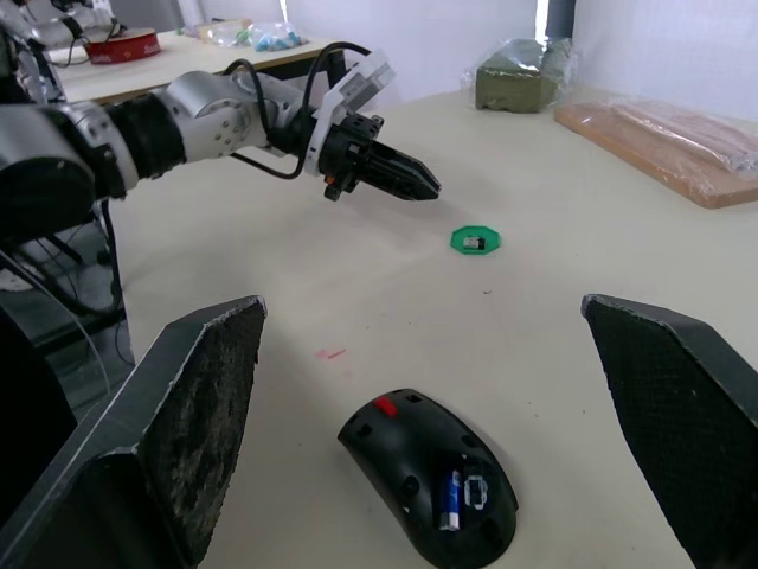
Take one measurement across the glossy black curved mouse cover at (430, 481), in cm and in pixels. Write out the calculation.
Physical size: about 5.7 cm
Endpoints: (392, 509), (483, 444)
Apparent size = sqrt((483 - 392)^2 + (509 - 444)^2) = 112 px
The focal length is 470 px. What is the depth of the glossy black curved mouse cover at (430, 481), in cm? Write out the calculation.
Distance from the camera = focal length * physical size / apparent size = 470 * 5.7 / 112 = 23.9 cm
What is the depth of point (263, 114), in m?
0.406
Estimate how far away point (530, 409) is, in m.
0.282
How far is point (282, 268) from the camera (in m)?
0.438
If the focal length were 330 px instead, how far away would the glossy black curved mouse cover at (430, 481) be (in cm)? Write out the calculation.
Distance from the camera = focal length * physical size / apparent size = 330 * 5.7 / 112 = 16.8 cm
